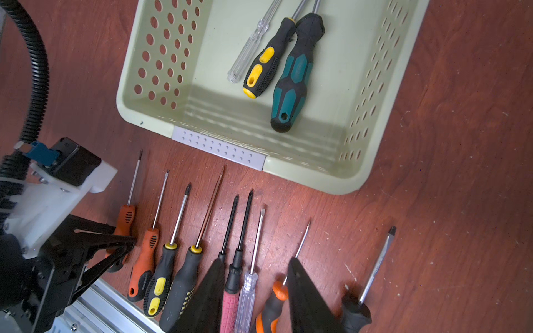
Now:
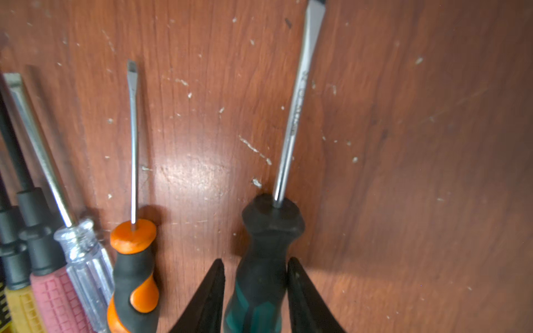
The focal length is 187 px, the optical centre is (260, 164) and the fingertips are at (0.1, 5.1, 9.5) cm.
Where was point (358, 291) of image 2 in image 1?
out of view
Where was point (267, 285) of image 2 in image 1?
out of view
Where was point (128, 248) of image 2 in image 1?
[280, 296]
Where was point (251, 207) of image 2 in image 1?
[348, 299]
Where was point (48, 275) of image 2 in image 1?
[232, 294]
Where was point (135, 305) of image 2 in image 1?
[272, 328]
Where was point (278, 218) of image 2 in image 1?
[358, 310]
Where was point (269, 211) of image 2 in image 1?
[356, 305]
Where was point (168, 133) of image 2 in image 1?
[311, 249]
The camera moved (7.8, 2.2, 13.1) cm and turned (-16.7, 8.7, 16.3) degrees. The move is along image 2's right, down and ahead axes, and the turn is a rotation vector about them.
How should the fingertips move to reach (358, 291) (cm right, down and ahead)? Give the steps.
Match in image 1: out of view, so can't triangulate
Estimated depth ~ 10.7 cm
Right of the camera ~ 5.6 cm
Down from the camera ~ 6.8 cm
Offset = (right, down, depth) - fingertips = (5.6, 6.8, 10.7) - (0.1, 5.1, 9.5) = (5.5, 1.7, 1.2) cm
Between the fingers? no
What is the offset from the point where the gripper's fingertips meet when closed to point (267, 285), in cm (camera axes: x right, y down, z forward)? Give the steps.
Match in image 1: out of view, so can't triangulate
Estimated depth ~ 7.9 cm
Right of the camera ~ 0.3 cm
Down from the camera ~ 4.8 cm
Offset = (right, down, depth) - fingertips = (0.3, 4.8, 7.9) - (0.1, 5.1, 9.5) = (0.2, -0.3, -1.6) cm
Between the fingers? yes
